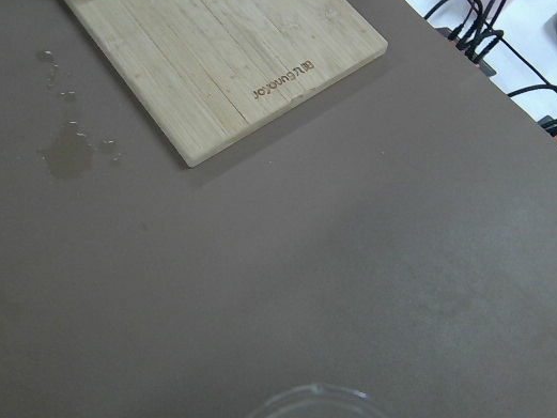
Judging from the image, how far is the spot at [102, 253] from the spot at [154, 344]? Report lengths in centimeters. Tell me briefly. The estimated distance from the spot at [154, 344] to the spot at [102, 253] is 8.6 cm.
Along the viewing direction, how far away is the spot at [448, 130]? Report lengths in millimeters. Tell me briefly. The spot at [448, 130] lies at roughly 483 mm from the camera.
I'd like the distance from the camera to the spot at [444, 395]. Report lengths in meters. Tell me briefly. Seen from the camera, the spot at [444, 395] lies at a depth of 0.390 m.
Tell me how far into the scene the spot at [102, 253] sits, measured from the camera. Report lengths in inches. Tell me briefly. From the lens, the spot at [102, 253] is about 15.8 in away.
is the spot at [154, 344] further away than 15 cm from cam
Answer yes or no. Yes
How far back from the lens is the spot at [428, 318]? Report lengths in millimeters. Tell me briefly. Seen from the camera, the spot at [428, 318] lies at a depth of 411 mm.
